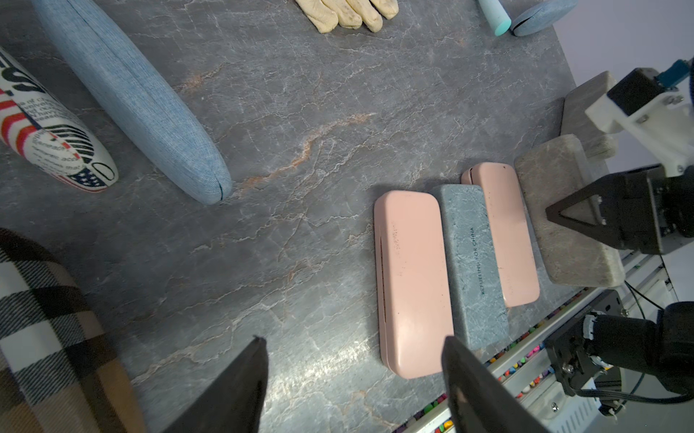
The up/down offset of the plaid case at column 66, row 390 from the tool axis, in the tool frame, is 37 mm down.
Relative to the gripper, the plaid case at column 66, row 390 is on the left.
